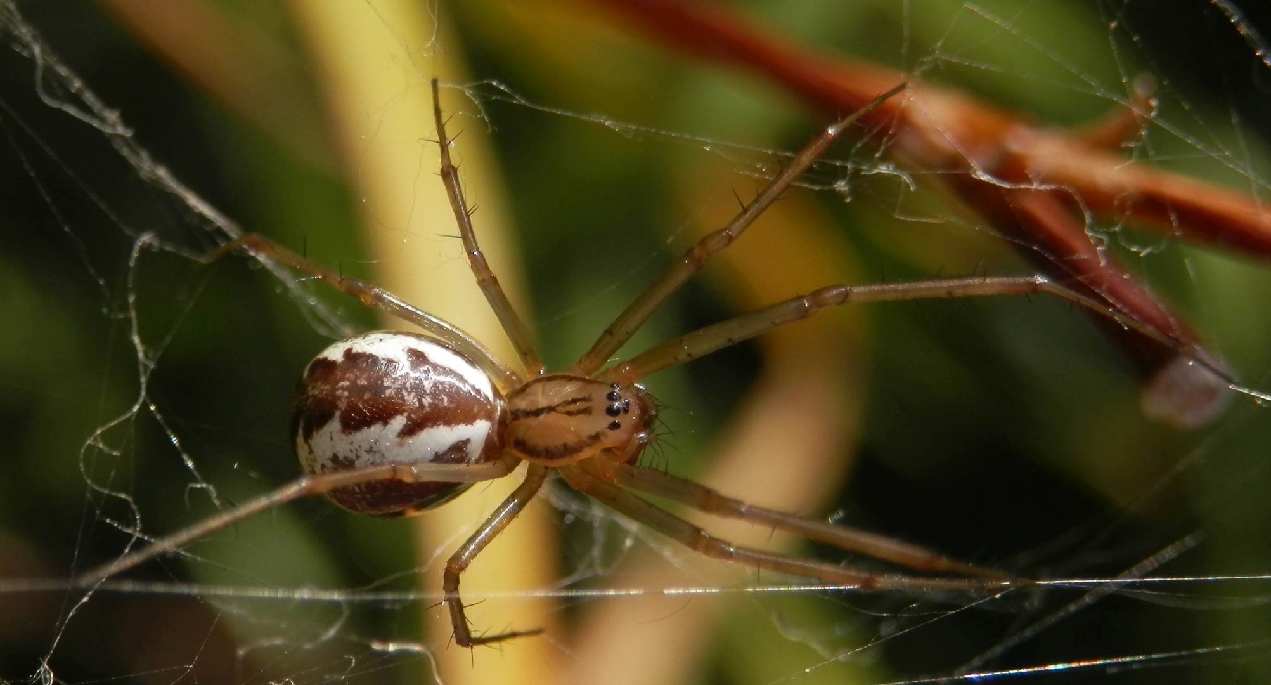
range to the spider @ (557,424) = 1.9 cm
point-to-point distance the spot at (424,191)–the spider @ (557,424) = 0.5 cm
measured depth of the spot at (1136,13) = 2.1 cm
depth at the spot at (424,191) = 2.0 cm
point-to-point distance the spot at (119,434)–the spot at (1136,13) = 2.0 cm
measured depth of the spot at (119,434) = 2.1 cm
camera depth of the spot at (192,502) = 2.1 cm
